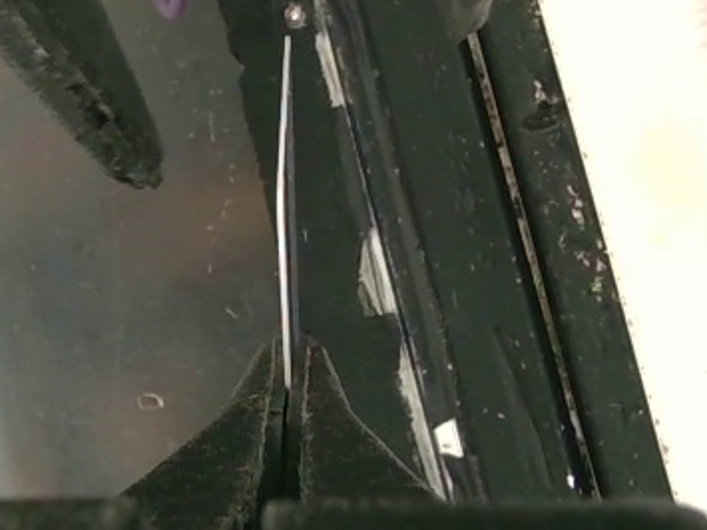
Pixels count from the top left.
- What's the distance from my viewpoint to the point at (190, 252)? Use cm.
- approx. 43.1 centimeters
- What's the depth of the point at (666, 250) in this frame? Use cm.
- approx. 27.4 centimeters
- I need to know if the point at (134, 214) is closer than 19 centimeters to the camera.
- no
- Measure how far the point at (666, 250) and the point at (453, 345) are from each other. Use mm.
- approx. 98 millimeters
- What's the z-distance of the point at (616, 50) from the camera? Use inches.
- approx. 10.9 inches
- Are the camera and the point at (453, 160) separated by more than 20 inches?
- no
